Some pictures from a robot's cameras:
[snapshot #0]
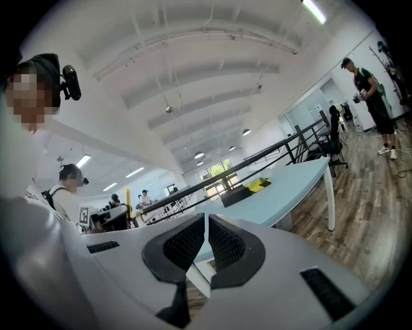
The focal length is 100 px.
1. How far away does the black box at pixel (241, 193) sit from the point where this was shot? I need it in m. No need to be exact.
0.7 m.
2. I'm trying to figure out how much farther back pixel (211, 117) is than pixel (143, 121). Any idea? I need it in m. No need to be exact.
1.9 m.
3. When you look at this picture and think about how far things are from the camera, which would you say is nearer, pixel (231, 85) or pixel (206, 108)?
Pixel (231, 85).
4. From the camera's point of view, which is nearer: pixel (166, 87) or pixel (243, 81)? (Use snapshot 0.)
Pixel (166, 87).
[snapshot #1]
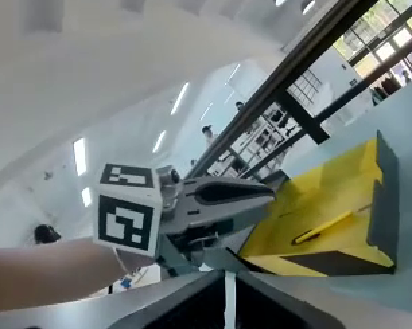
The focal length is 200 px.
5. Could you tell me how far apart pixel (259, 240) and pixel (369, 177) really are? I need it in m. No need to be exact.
0.2 m.
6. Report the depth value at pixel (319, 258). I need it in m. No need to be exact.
0.2 m.
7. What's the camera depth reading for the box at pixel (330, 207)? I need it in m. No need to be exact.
0.3 m.
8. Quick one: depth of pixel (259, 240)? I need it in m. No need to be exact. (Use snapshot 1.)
0.3 m.
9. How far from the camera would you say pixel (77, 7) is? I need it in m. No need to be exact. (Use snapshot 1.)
2.0 m.
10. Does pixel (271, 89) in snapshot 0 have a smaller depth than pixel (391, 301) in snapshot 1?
No.
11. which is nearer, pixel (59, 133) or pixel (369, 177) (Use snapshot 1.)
Pixel (369, 177).
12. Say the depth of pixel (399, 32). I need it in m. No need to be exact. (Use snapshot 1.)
4.0 m.
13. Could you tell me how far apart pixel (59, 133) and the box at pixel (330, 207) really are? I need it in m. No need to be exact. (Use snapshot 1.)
2.1 m.
